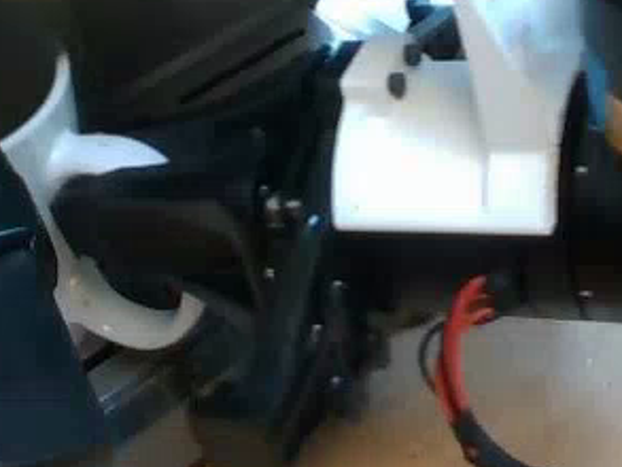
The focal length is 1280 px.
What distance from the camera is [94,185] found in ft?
1.110

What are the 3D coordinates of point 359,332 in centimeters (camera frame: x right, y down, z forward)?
(1.2, 2.3, 30.4)

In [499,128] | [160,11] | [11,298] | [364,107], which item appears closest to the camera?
[11,298]

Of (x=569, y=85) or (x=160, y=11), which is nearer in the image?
(x=569, y=85)

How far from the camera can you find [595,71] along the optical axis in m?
0.247

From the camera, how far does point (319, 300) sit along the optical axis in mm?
282

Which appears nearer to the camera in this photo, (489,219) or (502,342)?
(489,219)

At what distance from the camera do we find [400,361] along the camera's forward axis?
0.473m

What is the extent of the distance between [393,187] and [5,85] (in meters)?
0.126

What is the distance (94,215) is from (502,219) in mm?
117

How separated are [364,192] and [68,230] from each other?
3.93 inches

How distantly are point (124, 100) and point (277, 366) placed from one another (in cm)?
23.8

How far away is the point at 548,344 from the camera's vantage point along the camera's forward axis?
0.482 meters

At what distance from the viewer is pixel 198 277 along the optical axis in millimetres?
329

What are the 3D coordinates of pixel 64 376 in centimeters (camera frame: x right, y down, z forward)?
(-4.3, 2.5, 22.4)

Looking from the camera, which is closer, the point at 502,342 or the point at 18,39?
the point at 18,39

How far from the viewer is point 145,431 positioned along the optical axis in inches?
15.34

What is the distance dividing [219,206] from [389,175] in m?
0.047

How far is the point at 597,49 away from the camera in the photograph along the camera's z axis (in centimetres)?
23.9

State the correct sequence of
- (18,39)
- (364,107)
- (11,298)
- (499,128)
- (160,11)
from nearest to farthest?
1. (11,298)
2. (499,128)
3. (364,107)
4. (18,39)
5. (160,11)

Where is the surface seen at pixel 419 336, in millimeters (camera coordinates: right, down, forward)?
(40, 38, 481)

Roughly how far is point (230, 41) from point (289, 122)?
20.1cm

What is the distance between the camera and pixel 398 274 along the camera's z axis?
0.296 m
